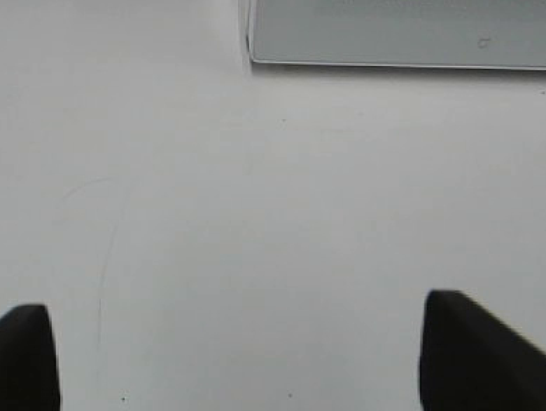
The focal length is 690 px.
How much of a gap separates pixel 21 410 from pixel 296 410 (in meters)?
0.26

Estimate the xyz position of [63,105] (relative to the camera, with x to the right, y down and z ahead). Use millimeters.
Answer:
(-146, -69, 476)

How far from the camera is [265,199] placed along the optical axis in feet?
1.42

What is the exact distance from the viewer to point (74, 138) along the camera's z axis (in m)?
0.46

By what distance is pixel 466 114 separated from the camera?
1.613ft

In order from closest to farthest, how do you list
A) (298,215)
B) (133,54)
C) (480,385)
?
(480,385) → (298,215) → (133,54)

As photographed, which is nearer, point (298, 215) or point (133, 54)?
point (298, 215)

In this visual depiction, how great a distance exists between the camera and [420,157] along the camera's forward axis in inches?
18.15

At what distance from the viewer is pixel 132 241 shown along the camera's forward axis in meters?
0.40

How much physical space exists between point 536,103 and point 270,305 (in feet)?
0.84

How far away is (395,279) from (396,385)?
64mm

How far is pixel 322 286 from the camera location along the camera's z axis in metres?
0.39

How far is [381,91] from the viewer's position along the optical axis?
0.50m

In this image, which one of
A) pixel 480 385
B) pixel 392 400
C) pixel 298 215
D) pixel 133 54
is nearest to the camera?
pixel 480 385

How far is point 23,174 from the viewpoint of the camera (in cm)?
43.1

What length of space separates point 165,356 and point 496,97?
0.992 ft

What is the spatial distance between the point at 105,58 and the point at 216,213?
0.567 feet

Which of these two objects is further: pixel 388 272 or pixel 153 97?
pixel 153 97

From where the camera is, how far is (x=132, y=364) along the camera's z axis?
1.163ft

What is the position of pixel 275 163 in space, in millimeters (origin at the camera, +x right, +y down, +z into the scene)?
(1, -28, 453)

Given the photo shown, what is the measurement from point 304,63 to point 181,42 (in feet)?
0.32

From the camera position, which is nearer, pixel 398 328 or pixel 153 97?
pixel 398 328

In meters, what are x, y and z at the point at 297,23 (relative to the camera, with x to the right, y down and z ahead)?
(0.017, -0.125, 0.474)
